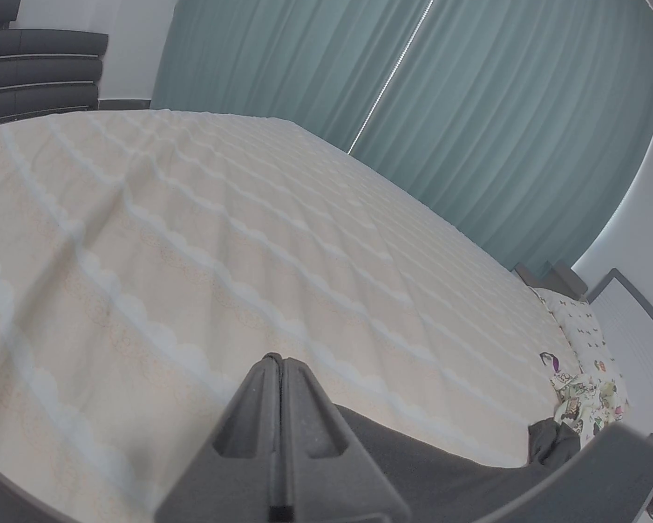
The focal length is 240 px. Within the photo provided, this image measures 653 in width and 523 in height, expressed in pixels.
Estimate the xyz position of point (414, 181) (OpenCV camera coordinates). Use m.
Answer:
(0.503, -0.436, 1.310)

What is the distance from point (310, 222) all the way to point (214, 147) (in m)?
0.240

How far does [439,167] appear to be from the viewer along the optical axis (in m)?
1.245

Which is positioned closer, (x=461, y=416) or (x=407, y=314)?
(x=461, y=416)

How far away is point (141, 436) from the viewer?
9.0cm

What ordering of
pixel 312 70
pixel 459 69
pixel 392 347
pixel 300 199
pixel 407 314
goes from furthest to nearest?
pixel 312 70
pixel 459 69
pixel 300 199
pixel 407 314
pixel 392 347

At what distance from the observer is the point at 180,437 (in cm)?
10.2

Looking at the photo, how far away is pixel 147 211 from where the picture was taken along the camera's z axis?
0.198m

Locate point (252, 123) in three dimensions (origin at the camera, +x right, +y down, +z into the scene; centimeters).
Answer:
(-22.5, -44.0, 67.6)

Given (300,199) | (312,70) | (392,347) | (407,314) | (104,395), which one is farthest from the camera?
(312,70)

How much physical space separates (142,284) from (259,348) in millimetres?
101

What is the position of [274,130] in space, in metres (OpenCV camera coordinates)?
(-0.161, -0.431, 0.720)

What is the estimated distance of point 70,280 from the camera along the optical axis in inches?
4.38

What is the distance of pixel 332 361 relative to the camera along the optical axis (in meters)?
0.202

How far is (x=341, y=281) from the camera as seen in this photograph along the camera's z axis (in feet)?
0.953

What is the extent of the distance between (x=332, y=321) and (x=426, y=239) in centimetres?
48.8

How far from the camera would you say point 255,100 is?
1277 mm

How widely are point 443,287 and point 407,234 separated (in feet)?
0.543

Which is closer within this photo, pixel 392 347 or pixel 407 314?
pixel 392 347

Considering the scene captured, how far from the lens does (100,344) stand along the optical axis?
0.104 metres

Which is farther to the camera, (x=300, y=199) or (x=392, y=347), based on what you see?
(x=300, y=199)

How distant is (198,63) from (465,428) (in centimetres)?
204.3

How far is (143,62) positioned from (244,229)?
75.27 inches
